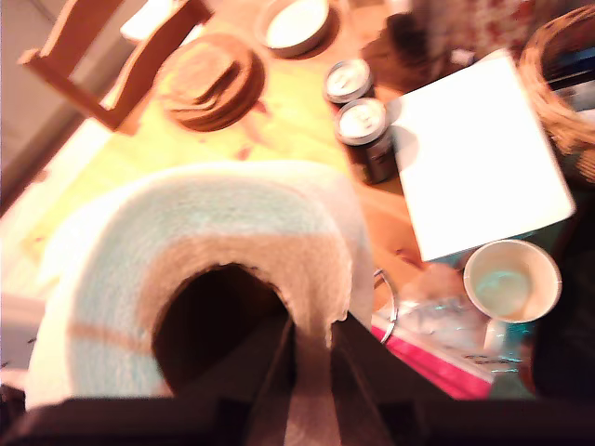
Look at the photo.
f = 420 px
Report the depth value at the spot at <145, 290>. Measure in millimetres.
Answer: 117 millimetres
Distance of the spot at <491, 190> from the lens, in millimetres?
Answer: 444 millimetres
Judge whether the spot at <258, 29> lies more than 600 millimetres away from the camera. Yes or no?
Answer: yes
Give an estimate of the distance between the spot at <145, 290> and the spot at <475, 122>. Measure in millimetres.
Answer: 454 millimetres
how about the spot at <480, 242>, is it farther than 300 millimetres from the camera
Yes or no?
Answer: yes
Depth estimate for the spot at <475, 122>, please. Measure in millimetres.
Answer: 479 millimetres
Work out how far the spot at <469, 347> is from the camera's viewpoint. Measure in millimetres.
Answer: 469 millimetres
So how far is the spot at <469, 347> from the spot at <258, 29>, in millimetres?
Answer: 611 millimetres
